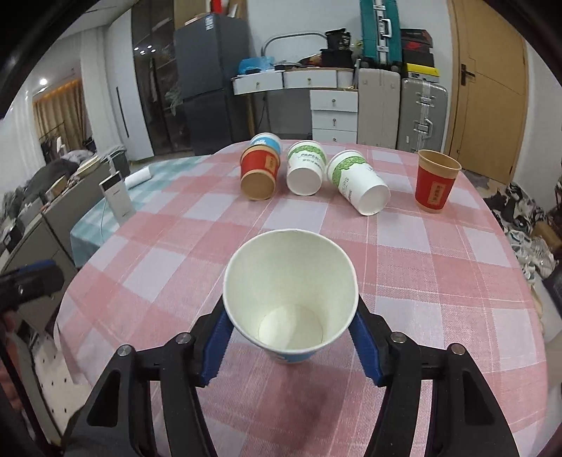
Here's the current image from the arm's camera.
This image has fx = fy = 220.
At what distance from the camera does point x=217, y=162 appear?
505 millimetres
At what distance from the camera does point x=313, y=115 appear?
1425 millimetres
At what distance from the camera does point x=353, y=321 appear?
98 millimetres
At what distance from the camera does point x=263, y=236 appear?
133 millimetres
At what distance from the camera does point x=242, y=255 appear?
127 millimetres
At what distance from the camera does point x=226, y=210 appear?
324 millimetres
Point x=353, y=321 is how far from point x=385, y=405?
53 millimetres
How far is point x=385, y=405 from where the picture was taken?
46 millimetres
